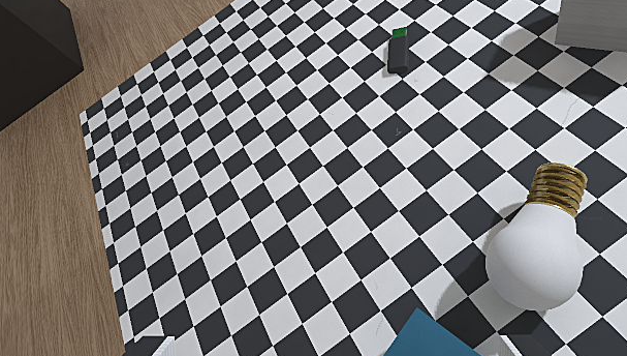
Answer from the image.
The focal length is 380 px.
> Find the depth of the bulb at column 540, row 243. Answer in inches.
About 6.6 inches.
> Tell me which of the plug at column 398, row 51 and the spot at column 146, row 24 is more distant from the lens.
The spot at column 146, row 24.
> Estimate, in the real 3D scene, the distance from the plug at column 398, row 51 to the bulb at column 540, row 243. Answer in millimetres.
About 201 millimetres.
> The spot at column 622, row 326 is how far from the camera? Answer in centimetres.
About 17.3 centimetres.
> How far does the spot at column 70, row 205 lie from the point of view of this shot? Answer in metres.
About 1.458 metres.
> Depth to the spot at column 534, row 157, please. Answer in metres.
About 0.231 metres.
